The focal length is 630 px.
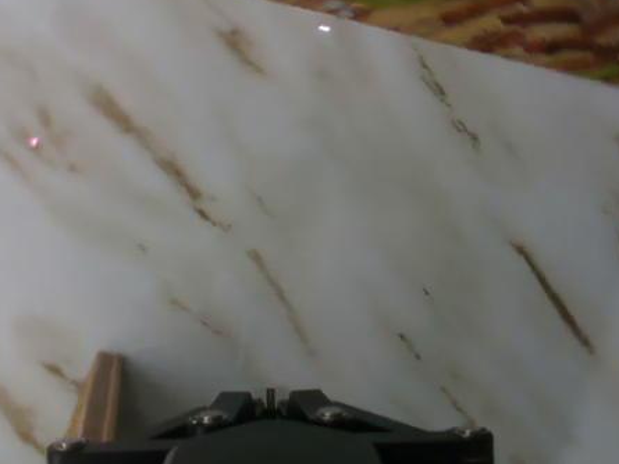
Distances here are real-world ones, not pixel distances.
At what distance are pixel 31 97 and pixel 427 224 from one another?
280 mm

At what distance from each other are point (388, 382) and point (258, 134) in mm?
190

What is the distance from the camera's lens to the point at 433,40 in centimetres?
42.6

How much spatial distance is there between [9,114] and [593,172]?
394 millimetres

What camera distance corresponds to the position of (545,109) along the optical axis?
42.9cm

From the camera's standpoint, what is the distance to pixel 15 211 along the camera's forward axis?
41.7cm

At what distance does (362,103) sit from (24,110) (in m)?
0.228

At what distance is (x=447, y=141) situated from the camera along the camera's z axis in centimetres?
42.7

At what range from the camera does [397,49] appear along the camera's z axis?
42.5cm

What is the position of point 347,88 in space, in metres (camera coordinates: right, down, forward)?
(0.025, -0.097, 0.425)

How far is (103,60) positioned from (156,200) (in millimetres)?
101

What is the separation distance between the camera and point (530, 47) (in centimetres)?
42.9

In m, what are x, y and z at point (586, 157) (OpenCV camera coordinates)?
(0.185, -0.050, 0.431)

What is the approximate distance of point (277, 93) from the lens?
16.65 inches

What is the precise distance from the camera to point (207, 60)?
42.1cm

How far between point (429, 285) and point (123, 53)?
0.850 feet

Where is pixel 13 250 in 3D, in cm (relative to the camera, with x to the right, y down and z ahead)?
(-20.0, 1.3, 41.7)

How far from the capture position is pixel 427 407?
0.428 m
